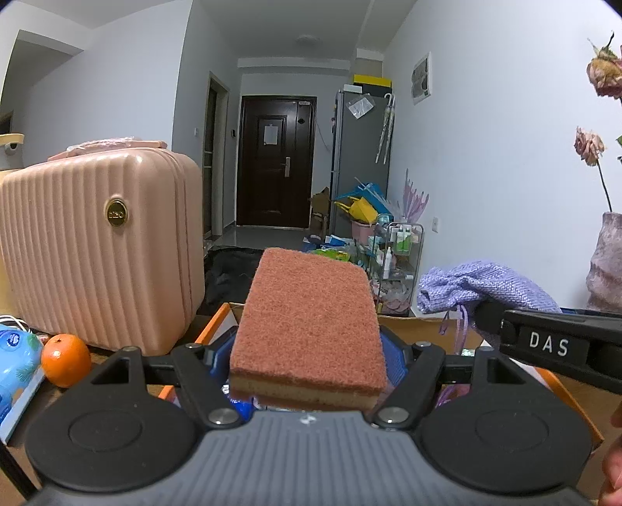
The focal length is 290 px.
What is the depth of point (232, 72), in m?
3.445
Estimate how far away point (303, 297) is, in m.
0.149
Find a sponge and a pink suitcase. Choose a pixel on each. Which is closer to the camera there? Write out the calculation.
Sponge: at (307, 346), depth ≈ 12.0 cm
Pink suitcase: at (102, 225), depth ≈ 23.1 cm
Depths: 12.0 < 23.1
Answer: sponge
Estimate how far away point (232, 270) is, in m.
1.125
